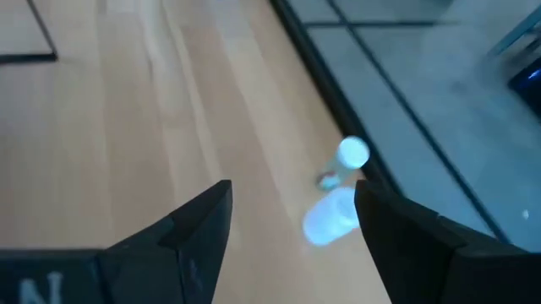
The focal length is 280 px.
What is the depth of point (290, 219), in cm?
25.2
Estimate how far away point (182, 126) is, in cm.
27.7
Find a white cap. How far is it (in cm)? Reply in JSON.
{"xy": [352, 152], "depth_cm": 23.3}
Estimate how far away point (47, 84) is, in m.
0.265
